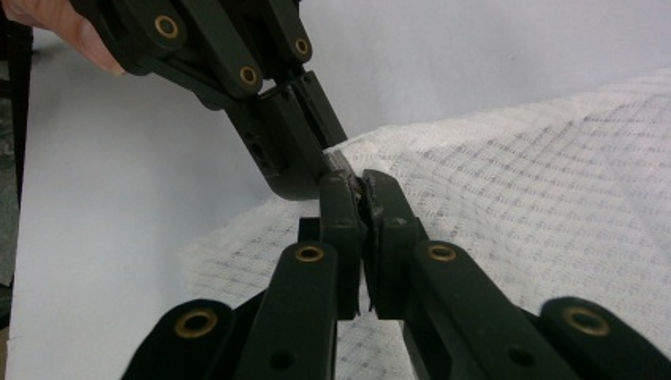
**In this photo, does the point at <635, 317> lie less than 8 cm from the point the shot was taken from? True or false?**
False.

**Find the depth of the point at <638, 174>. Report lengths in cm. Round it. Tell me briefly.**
The depth of the point at <638, 174> is 14 cm.

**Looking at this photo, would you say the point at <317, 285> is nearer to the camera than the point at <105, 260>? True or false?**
True.

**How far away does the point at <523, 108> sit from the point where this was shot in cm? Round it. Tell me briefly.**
Along the camera's viewing axis, the point at <523, 108> is 16 cm out.

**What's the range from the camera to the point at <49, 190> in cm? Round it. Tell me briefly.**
The camera is separated from the point at <49, 190> by 17 cm.

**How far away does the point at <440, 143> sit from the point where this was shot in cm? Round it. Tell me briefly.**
Looking through the camera, the point at <440, 143> is about 16 cm away.

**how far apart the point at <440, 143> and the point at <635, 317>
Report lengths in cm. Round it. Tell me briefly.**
Straight-line distance, the point at <440, 143> to the point at <635, 317>: 9 cm.

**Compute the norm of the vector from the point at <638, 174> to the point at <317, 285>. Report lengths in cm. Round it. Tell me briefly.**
Straight-line distance, the point at <638, 174> to the point at <317, 285>: 15 cm.

